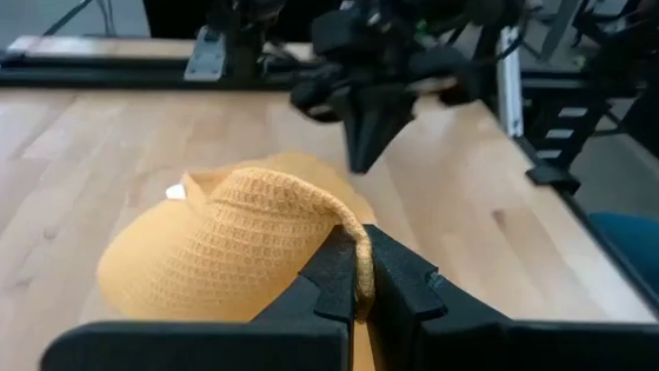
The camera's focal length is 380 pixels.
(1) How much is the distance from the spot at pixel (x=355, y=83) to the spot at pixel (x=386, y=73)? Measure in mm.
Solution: 30 mm
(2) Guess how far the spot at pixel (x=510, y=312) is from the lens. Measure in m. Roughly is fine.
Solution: 0.32 m
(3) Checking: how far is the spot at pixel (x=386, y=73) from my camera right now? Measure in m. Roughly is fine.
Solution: 0.34 m
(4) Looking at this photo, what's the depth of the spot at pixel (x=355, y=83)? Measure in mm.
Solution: 356 mm
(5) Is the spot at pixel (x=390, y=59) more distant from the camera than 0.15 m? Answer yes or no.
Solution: yes
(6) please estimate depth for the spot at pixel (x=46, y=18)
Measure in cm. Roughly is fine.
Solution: 276 cm
